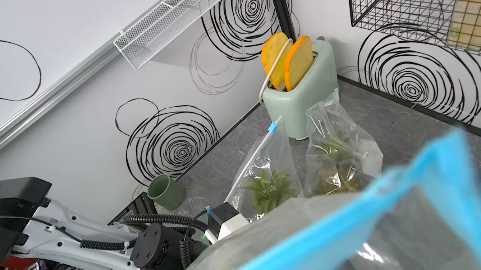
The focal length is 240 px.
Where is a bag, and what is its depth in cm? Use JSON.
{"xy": [343, 152], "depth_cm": 48.3}
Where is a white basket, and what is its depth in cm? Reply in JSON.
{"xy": [139, 42], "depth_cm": 57.4}
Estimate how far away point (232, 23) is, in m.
0.747
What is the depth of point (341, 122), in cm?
44.3
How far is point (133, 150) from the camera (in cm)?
75.4
